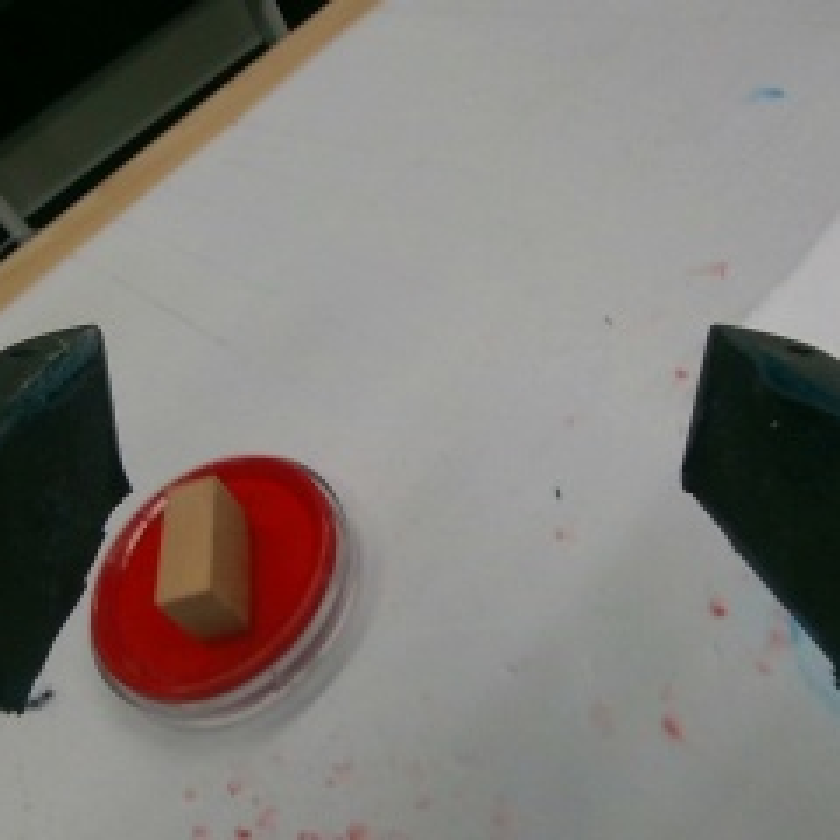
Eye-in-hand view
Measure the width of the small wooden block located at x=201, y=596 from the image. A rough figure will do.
0.02 metres
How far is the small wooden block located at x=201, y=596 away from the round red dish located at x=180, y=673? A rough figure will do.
0.03 metres
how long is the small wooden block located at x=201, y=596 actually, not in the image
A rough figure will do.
0.04 metres
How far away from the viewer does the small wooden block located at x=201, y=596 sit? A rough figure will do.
0.18 metres
